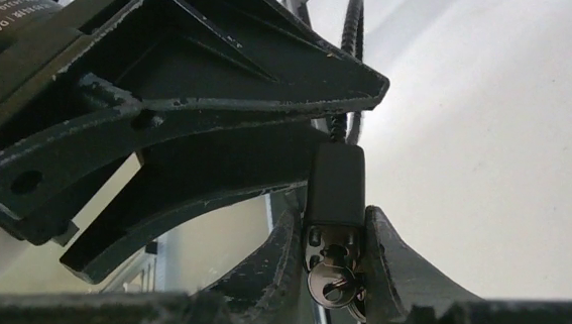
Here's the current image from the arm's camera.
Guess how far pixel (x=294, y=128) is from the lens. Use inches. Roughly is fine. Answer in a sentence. The camera's distance to pixel (x=294, y=128) comes out to 8 inches.
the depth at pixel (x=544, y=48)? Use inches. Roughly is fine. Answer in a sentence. The photo places pixel (x=544, y=48) at a depth of 14 inches.
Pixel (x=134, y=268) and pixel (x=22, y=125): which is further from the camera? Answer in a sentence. Looking at pixel (x=134, y=268) and pixel (x=22, y=125), the one further back is pixel (x=134, y=268).
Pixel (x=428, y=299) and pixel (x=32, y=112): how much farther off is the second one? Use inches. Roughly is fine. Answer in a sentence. Measured from the camera, pixel (x=32, y=112) sits behind pixel (x=428, y=299) by 2 inches.
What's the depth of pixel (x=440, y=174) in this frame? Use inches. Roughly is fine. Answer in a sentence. Seen from the camera, pixel (x=440, y=174) lies at a depth of 17 inches.
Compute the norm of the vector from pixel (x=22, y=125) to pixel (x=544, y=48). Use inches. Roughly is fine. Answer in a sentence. The 3D distance between pixel (x=22, y=125) and pixel (x=544, y=48) comes to 16 inches.
